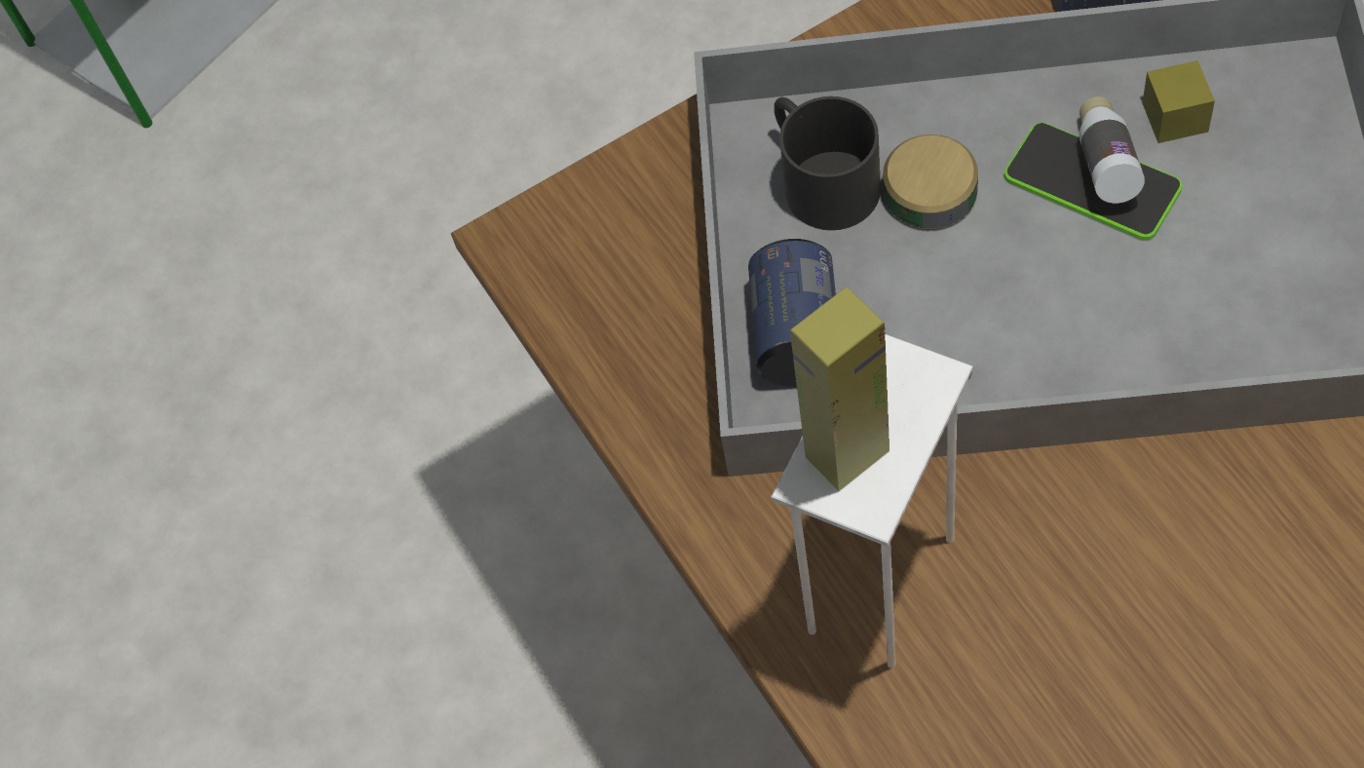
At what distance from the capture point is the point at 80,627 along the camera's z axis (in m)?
2.436

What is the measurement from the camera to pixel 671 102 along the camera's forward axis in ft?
8.922

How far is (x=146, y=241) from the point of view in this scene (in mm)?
2703

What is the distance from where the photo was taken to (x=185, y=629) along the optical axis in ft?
7.938

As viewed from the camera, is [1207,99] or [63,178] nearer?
[1207,99]

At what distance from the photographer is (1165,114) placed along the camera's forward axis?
1793mm

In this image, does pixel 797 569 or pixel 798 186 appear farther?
pixel 798 186

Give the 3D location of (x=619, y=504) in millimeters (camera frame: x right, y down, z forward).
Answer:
(-76, 146, 2437)

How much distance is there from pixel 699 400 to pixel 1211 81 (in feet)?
1.861

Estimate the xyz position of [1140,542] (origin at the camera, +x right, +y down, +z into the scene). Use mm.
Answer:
(376, 130, 1649)

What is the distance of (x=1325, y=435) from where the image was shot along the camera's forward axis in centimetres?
167.7

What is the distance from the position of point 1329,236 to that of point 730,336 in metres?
0.534

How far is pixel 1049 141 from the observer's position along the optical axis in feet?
6.020

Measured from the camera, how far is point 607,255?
1841mm

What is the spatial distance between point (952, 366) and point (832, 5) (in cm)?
143.2

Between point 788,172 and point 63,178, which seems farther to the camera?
point 63,178

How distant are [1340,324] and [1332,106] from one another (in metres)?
0.230
